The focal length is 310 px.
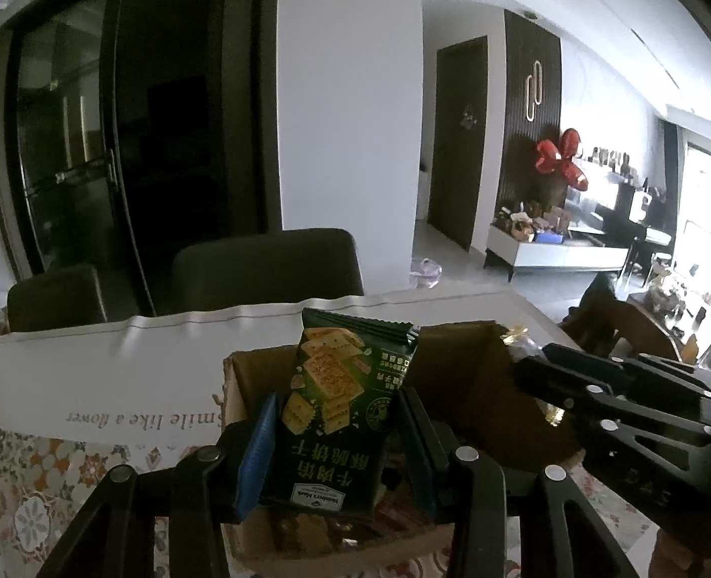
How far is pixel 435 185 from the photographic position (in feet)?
10.821

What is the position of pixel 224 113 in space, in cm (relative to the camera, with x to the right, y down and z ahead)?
(-55.4, -78.6, 111.4)

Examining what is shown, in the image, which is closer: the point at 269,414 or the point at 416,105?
the point at 269,414

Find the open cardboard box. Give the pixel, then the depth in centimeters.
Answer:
[260, 377], 21.8 centimeters

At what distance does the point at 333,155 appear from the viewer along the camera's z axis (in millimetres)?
1164

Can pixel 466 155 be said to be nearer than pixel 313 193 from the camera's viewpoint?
No

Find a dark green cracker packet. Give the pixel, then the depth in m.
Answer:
[340, 418], 0.105 m

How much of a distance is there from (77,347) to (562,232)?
299.6 cm

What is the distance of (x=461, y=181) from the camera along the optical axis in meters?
2.789

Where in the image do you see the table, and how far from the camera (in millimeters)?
[88,377], 348 millimeters

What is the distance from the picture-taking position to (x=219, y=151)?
1185mm

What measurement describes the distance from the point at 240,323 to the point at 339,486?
44.5cm

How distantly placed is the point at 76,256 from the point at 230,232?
2.930 ft

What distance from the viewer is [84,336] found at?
0.435 m

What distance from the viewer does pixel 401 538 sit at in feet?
0.345

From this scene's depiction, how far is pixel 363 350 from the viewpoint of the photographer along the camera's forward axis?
118 millimetres

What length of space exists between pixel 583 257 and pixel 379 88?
95.10 inches

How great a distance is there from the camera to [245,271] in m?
0.558

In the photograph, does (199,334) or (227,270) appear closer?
(199,334)

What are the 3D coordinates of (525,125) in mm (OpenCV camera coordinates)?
(1391, -1358, 1998)
